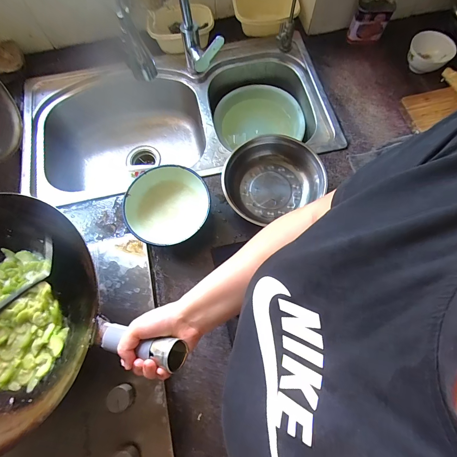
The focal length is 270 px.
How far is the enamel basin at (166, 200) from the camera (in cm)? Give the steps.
Edge pixels: (123, 205), (210, 205)
Actual size: about 19.3 cm
Size in pixels = 210 - 123 = 87 px
Distance = focal length * actual size / size in pixels = 270 * 19.3 / 87 = 59.9 cm
